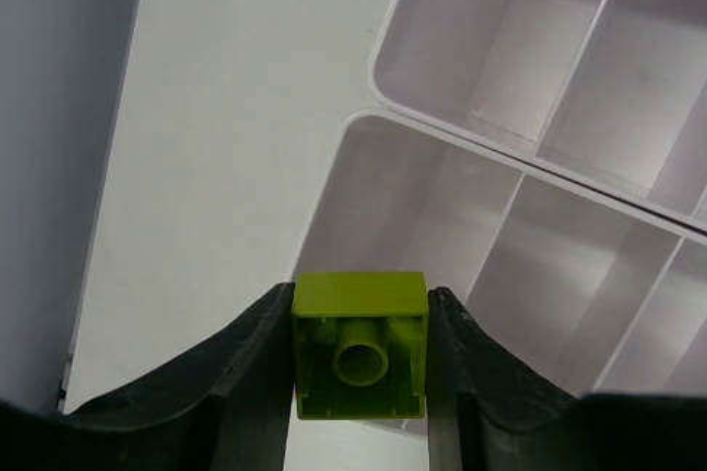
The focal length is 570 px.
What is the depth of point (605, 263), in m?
0.263
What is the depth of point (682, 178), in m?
0.220
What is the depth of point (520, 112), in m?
0.265
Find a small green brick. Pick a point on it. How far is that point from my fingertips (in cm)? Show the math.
Where the fingertips would meet: pixel (357, 299), depth ≈ 14.9 cm
Small green brick: pixel (360, 323), depth ≈ 13.2 cm
Forward = object depth - fingertip depth = 13.2 - 14.9 = -1.7 cm
Right of the fingertips ≈ 0.1 cm
Down from the fingertips ≈ 0.4 cm
Distance = √(forward² + right² + down²) = √((-1.7)² + 0.1² + 0.4²) = 1.7 cm
